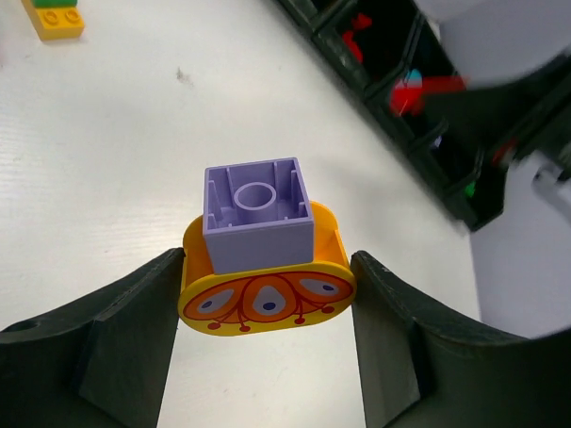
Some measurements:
In camera coordinates, the purple brick at (x=258, y=216) has a depth of 10.7 centimeters.
Of the spot at pixel (x=385, y=357) and the spot at pixel (x=414, y=109), the lower depth value goes to the spot at pixel (x=385, y=357).
The distance between the lens and the spot at pixel (x=231, y=41) is 41.8 centimeters.
